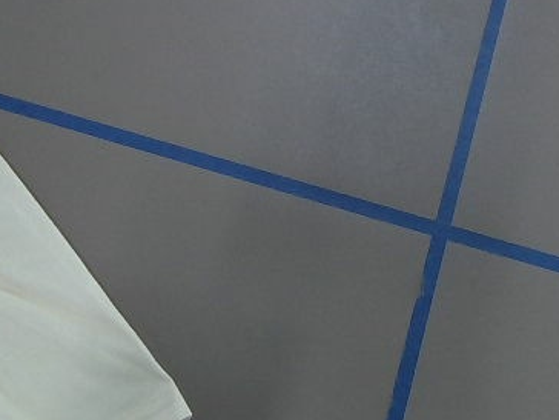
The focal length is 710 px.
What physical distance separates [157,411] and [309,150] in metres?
0.184

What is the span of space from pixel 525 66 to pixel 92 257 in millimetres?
311

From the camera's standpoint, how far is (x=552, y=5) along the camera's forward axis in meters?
0.485

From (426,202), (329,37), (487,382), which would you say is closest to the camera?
(487,382)

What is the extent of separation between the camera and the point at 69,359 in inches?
16.88

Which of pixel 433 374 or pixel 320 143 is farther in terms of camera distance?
pixel 320 143

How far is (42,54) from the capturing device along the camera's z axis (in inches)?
18.86

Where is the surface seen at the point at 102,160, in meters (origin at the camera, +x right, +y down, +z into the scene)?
(-0.114, -0.032, 0.461)

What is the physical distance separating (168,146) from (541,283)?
0.252m

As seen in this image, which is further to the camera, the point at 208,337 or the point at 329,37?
the point at 329,37

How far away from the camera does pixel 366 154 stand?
45.9 centimetres

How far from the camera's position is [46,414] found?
42.0 centimetres

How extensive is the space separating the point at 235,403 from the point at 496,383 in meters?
0.156

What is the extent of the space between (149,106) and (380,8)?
0.172 metres

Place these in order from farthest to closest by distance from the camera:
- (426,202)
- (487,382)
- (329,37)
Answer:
(329,37) → (426,202) → (487,382)

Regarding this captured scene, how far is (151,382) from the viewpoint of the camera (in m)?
0.424

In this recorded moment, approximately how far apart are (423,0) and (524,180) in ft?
0.471

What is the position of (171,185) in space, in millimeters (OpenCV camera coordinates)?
(-69, -16, 456)

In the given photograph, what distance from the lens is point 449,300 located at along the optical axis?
1.429 ft

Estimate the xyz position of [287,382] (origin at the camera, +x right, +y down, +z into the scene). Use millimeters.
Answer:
(5, 102, 425)

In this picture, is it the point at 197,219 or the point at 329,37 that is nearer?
the point at 197,219

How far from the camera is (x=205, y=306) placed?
43.7 centimetres

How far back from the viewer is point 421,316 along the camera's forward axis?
0.434m
